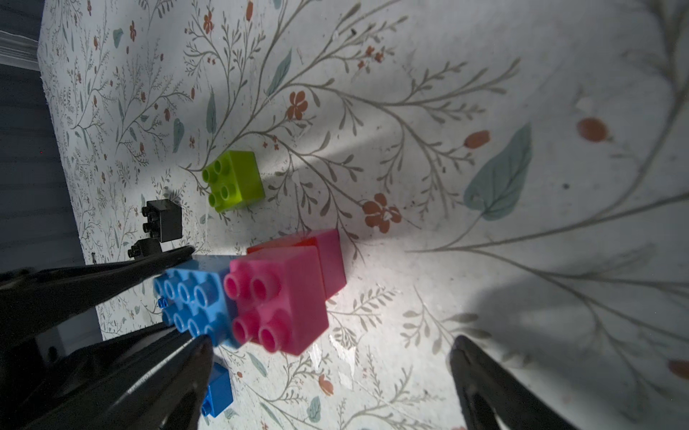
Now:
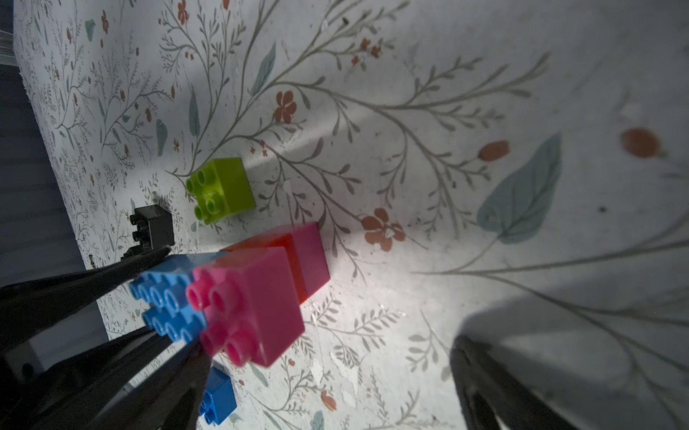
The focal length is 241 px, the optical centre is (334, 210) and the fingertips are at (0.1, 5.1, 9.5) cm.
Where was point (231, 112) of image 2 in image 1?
[247, 111]
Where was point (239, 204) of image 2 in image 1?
[250, 194]
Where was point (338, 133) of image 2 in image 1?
[344, 127]
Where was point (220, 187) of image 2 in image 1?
[234, 177]
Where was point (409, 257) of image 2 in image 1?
[404, 237]
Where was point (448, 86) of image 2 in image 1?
[439, 86]
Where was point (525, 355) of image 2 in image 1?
[506, 321]
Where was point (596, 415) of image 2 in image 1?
[568, 372]
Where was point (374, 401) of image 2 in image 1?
[370, 381]
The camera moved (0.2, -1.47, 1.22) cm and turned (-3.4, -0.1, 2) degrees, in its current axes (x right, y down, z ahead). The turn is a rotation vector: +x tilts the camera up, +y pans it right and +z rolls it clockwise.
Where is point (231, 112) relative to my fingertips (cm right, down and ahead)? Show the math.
In image 1: (247, 111)
Lens distortion: small
Without the rotation = (247, 111) rotated by (3.4, 0.1, -2) degrees = (241, 97)
Shift in y = 97 - 112 = -15 px
Pixels from centre = 97 - 210 = -113 px
Depth = (focal length × move down - pixels from centre × move ahead) / shift = (241 × (-1.47) - (-113) × 1.22) / (-15) = (-354.27 - (-137.86)) / (-15) = -216.41 / (-15) = 14.4 cm
Right of the camera ≈ -6.1 cm
Down from the camera ≈ -5.4 cm
Offset = (right, down, depth) - fingertips = (-6.1, -5.4, 14.4) - (0.1, 5.1, 9.5) = (-6.2, -10.5, 4.9) cm
Between the fingers? no
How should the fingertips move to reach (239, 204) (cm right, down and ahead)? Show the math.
In image 1: (250, 194)
Lens distortion: small
Without the rotation = (250, 194) rotated by (3.4, 0.1, -2) degrees = (249, 183)
Shift in y = 183 - 204 = -21 px
Pixels from centre = 183 - 210 = -27 px
Depth = (focal length × move down - pixels from centre × move ahead) / shift = (241 × (-1.47) - (-27) × 1.22) / (-21) = (-354.27 - (-32.94)) / (-21) = -321.33 / (-21) = 15.3 cm
Right of the camera = (x - centre x) × depth / focal length = (239 - 334) × 15.3 / 241 = -6.0 cm
Down from the camera = (y - centre y) × depth / focal length = (204 - 210) × 15.3 / 241 = -0.4 cm
Offset = (right, down, depth) - fingertips = (-6.0, -0.4, 15.3) - (0.1, 5.1, 9.5) = (-6.1, -5.5, 5.8) cm
Between the fingers? no
